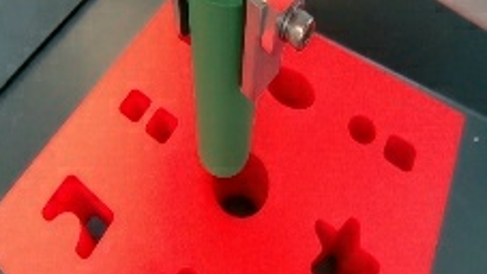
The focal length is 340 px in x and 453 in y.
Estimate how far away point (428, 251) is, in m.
0.186
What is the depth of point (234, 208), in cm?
24.4
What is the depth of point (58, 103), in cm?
31.0
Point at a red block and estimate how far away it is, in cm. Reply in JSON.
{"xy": [310, 266], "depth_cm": 18.5}
